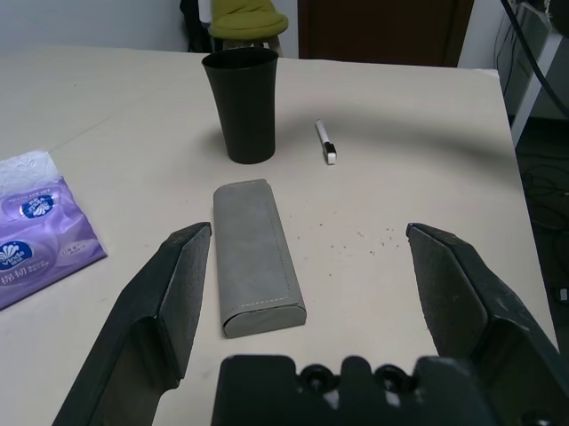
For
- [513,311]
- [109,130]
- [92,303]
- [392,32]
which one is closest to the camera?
[513,311]

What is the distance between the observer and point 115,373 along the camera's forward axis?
68 mm

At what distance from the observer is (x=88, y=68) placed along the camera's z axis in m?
0.76

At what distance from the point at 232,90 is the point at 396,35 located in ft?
6.39

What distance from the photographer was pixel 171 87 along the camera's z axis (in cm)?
63.4

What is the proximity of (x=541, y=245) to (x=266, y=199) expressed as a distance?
4.323 ft

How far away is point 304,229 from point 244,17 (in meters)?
1.40

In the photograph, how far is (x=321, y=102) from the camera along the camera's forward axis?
545 millimetres

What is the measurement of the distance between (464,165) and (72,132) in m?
0.53

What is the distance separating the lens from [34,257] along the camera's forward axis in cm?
26.4

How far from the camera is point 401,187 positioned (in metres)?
0.36

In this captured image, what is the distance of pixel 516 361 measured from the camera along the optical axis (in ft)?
0.24

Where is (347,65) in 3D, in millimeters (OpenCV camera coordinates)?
(121, -290, 674)

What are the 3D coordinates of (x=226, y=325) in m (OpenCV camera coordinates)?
(-0.039, 0.074, 0.234)

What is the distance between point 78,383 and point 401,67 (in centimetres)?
70.3

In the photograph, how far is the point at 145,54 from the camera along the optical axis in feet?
2.70

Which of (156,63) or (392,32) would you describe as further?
(392,32)

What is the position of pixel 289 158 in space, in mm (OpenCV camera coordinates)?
(6, -68, 422)

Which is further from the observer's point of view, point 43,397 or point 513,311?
point 43,397

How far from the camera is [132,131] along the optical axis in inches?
19.68

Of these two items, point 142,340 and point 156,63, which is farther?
point 156,63

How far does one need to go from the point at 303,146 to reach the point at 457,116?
0.734ft

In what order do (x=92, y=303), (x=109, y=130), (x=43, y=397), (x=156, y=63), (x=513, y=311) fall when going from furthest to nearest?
1. (x=156, y=63)
2. (x=109, y=130)
3. (x=92, y=303)
4. (x=43, y=397)
5. (x=513, y=311)
